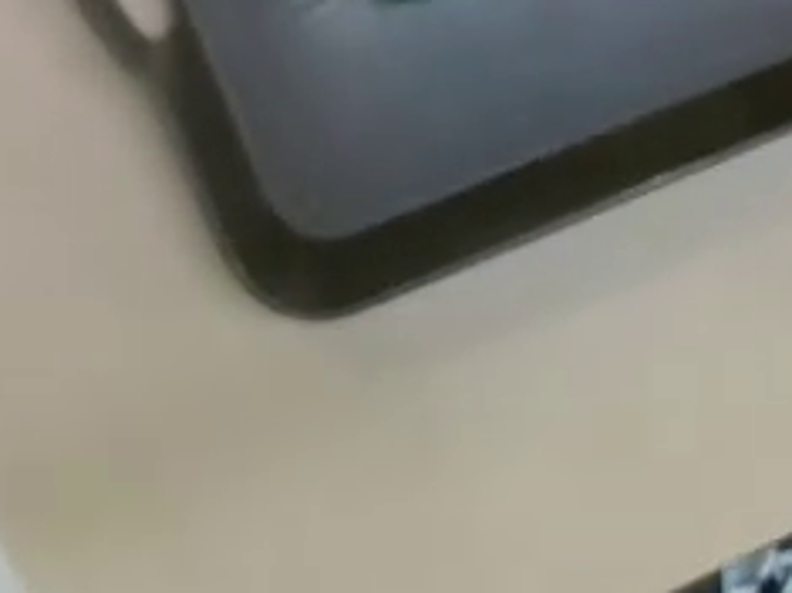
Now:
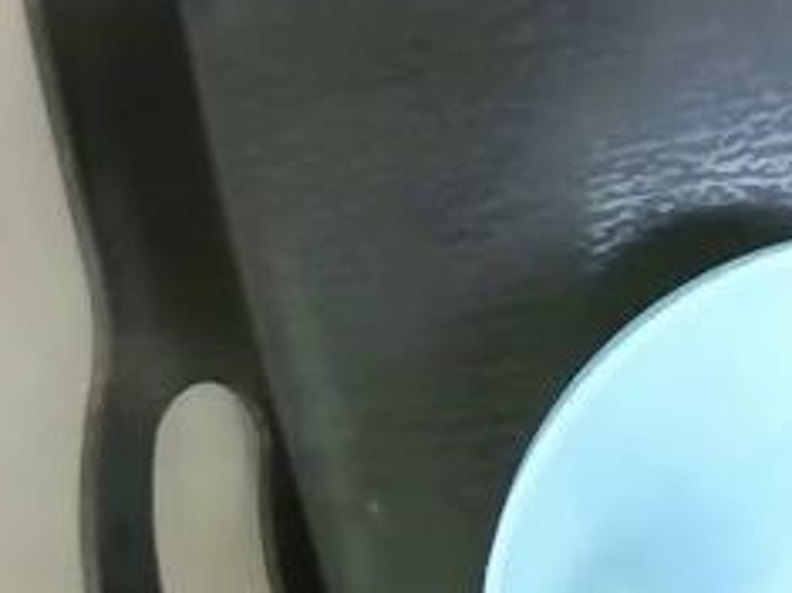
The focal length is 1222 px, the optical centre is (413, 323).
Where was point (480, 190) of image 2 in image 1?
out of view
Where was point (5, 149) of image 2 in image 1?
out of view
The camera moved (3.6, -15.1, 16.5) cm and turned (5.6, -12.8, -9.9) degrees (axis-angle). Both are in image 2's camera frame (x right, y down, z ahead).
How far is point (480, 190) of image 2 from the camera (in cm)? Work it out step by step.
In image 1: out of view, so can't triangulate
Estimated depth ≈ 20.7 cm
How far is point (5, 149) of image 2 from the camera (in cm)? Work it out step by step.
In image 1: out of view, so can't triangulate
Estimated depth ≈ 20.8 cm
